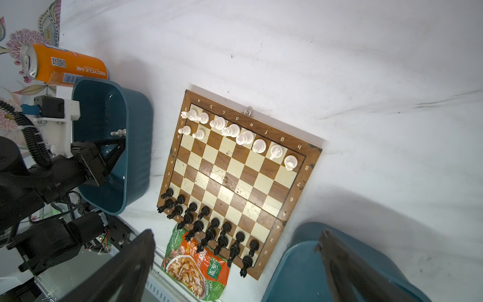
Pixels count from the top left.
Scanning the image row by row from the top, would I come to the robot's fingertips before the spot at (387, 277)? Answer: Yes.
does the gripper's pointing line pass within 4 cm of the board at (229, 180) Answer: no
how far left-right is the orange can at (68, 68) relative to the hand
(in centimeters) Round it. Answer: It's 31 cm left.
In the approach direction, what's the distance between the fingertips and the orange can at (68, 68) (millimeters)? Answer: Around 280 mm forward.
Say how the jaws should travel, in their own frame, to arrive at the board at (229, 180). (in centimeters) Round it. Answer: It's 1 cm left, 10 cm down and 17 cm forward.
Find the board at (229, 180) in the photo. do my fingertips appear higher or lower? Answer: The fingertips are lower in the photo.
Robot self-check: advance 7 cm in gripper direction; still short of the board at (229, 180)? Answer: yes
